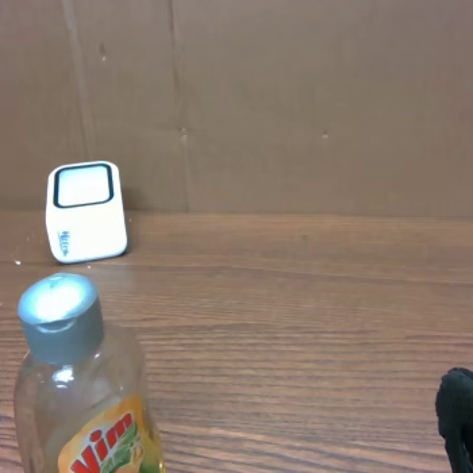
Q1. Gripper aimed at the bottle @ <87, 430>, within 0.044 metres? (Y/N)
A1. N

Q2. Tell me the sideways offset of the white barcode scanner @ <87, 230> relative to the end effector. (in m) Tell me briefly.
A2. Around 0.168 metres left.

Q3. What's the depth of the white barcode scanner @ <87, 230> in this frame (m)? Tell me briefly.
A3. 0.511 metres.

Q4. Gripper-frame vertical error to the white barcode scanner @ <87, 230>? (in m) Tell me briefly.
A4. Move the gripper 0.143 metres down.

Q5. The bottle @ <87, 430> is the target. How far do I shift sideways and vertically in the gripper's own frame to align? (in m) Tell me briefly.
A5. Move the gripper 0.058 metres left and 0.078 metres down.

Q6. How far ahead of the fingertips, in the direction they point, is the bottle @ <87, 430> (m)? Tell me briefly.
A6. 0.056 metres from the fingertips.

